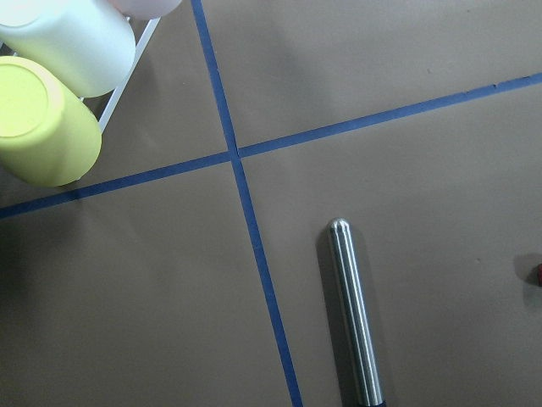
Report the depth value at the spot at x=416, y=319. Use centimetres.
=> Approx. 38.4 cm.
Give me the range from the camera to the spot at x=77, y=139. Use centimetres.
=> Approx. 26.5 cm.
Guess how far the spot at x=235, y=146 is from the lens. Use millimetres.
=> Approx. 383 mm.
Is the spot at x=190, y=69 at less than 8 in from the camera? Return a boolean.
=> False
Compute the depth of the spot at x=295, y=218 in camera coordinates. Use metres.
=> Approx. 0.383 m.
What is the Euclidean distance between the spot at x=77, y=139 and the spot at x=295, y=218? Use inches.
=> Approx. 8.0 in.
